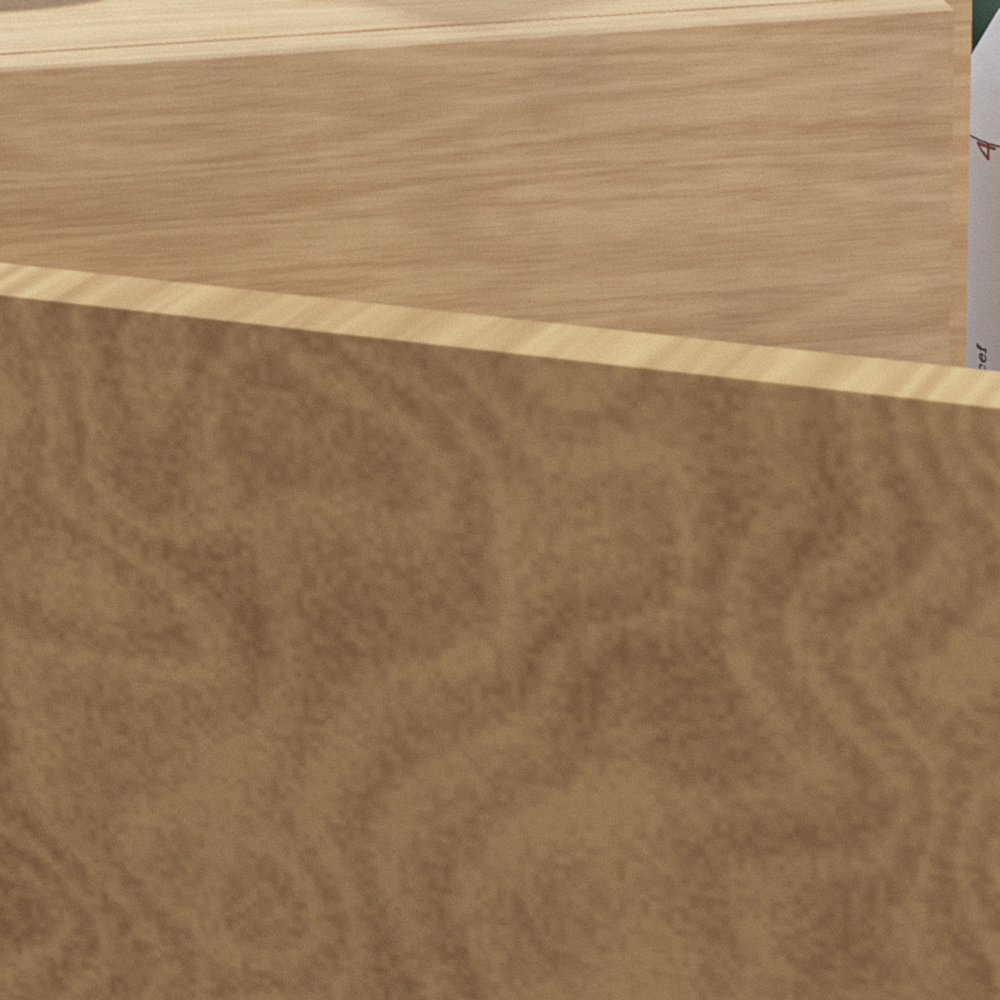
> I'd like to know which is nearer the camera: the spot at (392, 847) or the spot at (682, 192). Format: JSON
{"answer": "spot at (392, 847)"}
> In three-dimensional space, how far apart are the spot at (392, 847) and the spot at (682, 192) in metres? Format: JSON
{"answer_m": 0.204}
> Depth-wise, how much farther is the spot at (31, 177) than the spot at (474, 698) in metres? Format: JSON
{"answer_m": 0.115}
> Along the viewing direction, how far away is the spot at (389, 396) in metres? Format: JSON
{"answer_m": 0.698}
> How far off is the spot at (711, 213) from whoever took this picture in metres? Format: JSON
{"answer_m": 0.857}
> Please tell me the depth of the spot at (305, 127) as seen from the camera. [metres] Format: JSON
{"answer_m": 0.835}
